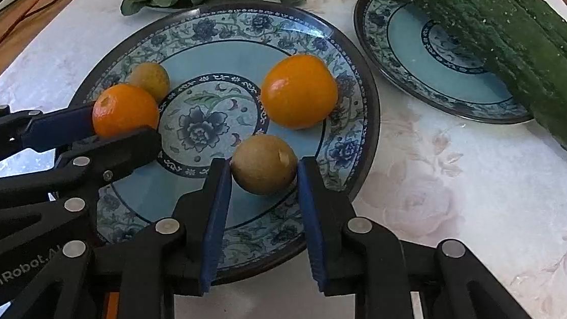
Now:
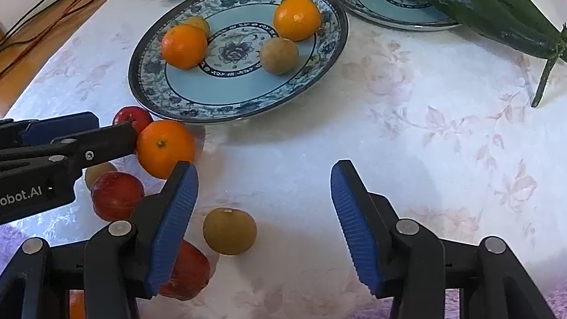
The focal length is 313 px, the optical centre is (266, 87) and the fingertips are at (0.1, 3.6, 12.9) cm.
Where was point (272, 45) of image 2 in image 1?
[253, 152]
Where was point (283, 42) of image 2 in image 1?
[271, 146]
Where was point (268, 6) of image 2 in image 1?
[258, 48]
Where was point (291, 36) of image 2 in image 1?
[288, 122]
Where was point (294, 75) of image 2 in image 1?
[284, 196]
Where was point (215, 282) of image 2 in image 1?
out of view
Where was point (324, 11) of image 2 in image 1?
[342, 75]
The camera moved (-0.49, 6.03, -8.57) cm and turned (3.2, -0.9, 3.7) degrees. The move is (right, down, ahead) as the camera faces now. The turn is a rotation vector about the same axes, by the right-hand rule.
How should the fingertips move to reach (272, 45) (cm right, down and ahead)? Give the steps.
In image 1: (253, 152)
Lens distortion: small
Without the rotation = (253, 152) rotated by (-3.2, 0.9, -3.7) degrees = (263, 171)
Shift in y = 171 - 45 = 126 px
Pixels from centre = 171 - 87 = 84 px
Depth = (focal length × move down - pixels from centre × move ahead) / shift = (313 × 6.03 - 84 × (-8.57)) / 126 = (1887.39 - (-719.88)) / 126 = 2607.27 / 126 = 20.7 cm
Right of the camera = (x - centre x) × depth / focal length = (272 - 266) × 20.7 / 313 = 0.4 cm
Down from the camera = (y - centre y) × depth / focal length = (45 - 87) × 20.7 / 313 = -2.8 cm
From the fingertips = (right, down, depth) - fingertips = (0.4, -2.8, 20.7) - (0.1, 3.6, 12.9) = (0.3, -6.4, 7.8) cm
Between the fingers? no
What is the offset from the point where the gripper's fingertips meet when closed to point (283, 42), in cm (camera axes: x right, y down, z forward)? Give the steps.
In image 1: (271, 146)
Lens distortion: small
Without the rotation = (271, 146) rotated by (-3.2, 0.9, -3.7) degrees = (280, 164)
Shift in y = 164 - 42 = 122 px
Pixels from centre = 164 - 87 = 77 px
Depth = (focal length × move down - pixels from centre × move ahead) / shift = (313 × 6.03 - 77 × (-8.57)) / 122 = (1887.39 - (-659.89)) / 122 = 2547.28 / 122 = 20.9 cm
Right of the camera = (x - centre x) × depth / focal length = (283 - 266) × 20.9 / 313 = 1.1 cm
Down from the camera = (y - centre y) × depth / focal length = (42 - 87) × 20.9 / 313 = -3.0 cm
From the fingertips = (right, down, depth) - fingertips = (1.1, -3.0, 20.9) - (0.1, 3.6, 12.9) = (1.0, -6.6, 8.0) cm
Between the fingers? no
